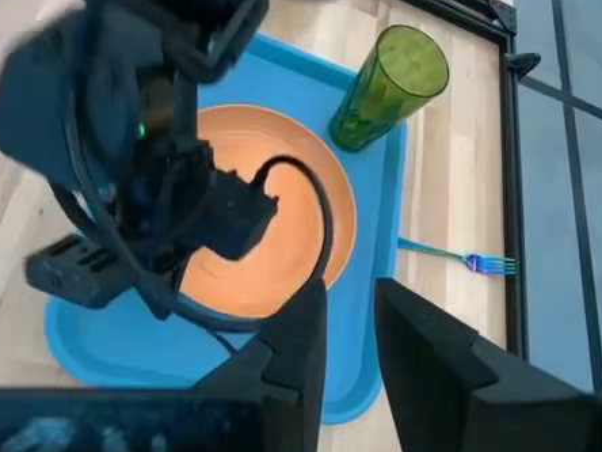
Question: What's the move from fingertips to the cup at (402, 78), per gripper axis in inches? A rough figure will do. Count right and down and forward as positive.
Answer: (4, -2, 17)

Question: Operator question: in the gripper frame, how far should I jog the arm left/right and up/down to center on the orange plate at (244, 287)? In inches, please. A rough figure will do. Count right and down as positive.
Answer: (-3, 7)

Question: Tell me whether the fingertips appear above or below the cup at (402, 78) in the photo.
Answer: below

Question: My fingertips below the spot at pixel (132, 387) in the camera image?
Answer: no

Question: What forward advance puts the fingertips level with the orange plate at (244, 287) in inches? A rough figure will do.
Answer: 13

